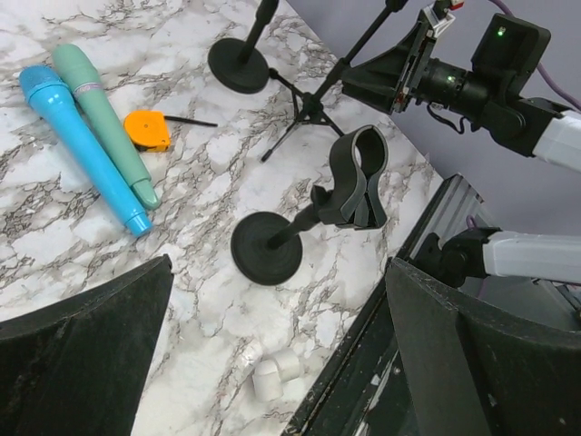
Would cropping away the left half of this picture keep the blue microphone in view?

no

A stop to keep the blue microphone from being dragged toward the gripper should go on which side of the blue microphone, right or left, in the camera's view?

right

